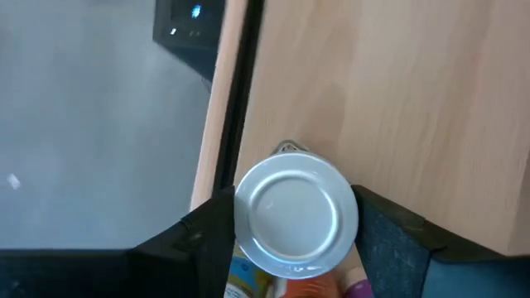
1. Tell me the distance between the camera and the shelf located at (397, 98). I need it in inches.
approximately 7.4 in
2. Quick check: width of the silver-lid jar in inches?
approximately 1.7 in
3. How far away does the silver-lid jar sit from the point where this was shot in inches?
approximately 3.5 in
